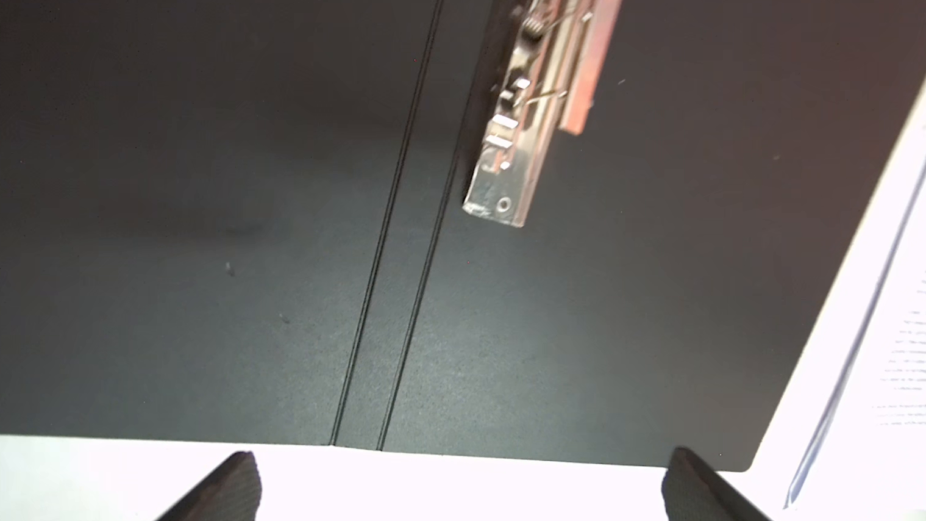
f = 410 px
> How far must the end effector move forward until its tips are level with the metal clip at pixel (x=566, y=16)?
~106 mm
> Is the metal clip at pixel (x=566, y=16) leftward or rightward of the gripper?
Right
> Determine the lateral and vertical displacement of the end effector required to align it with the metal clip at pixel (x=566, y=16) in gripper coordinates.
Right 43 mm and up 91 mm
